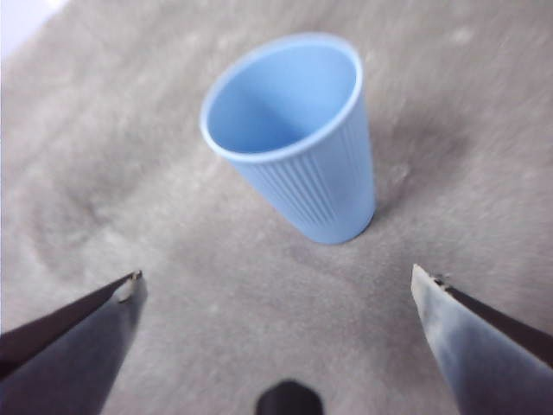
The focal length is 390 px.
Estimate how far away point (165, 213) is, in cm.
32.8
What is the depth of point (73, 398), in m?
0.091
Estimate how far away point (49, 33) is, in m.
0.689
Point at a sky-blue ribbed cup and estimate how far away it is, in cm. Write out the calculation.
Pixel: (282, 116)
Edge pixels: (241, 59), (373, 183)
Span in pixels = √((373 − 241)² + (183 − 59)²) = 181 px
Real span ≈ 10.2 cm
Depth = focal length × real span ÷ span in pixels = 390 × 10.2 ÷ 181 = 22.0 cm
